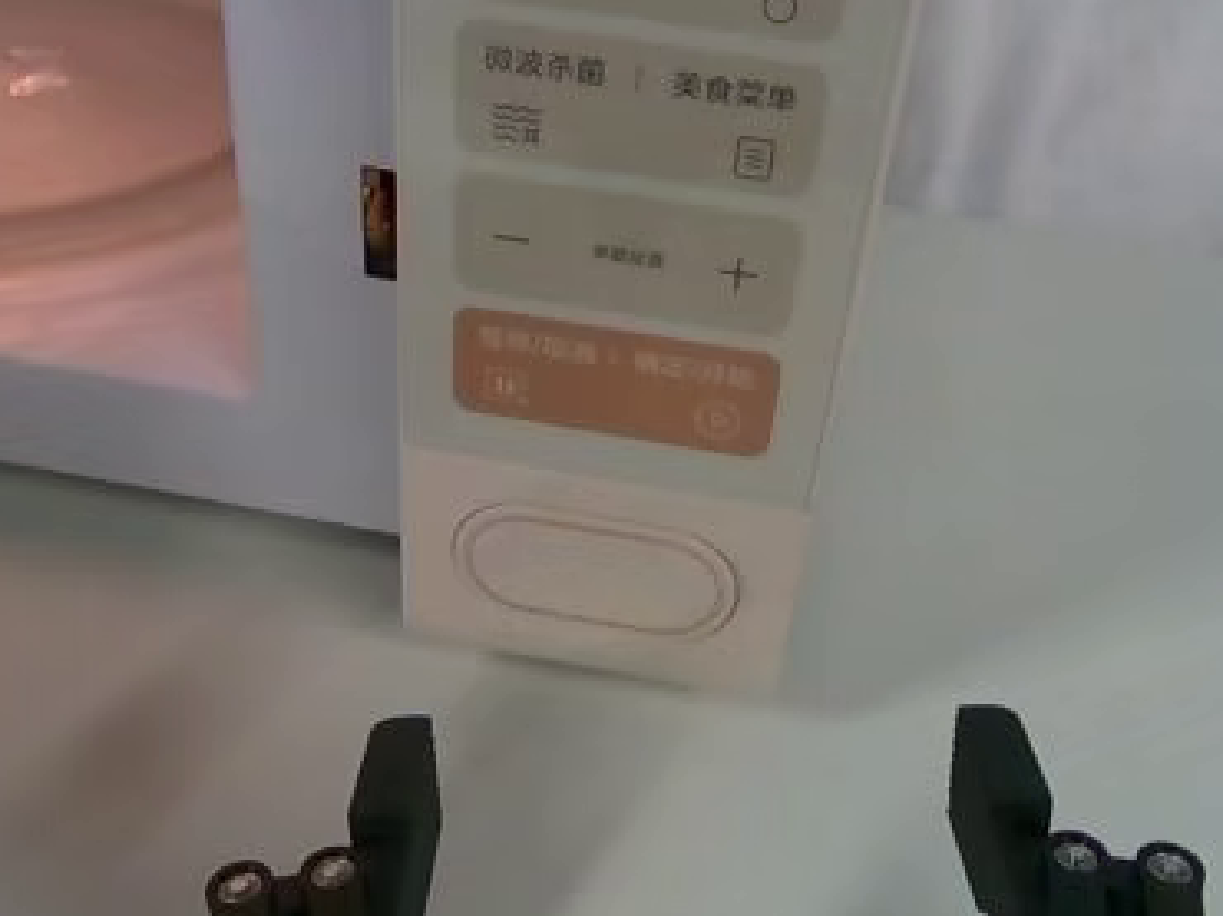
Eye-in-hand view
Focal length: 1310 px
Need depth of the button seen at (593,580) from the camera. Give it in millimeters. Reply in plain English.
It's roughly 263mm from the lens.

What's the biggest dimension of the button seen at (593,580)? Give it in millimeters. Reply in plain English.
58mm or so.

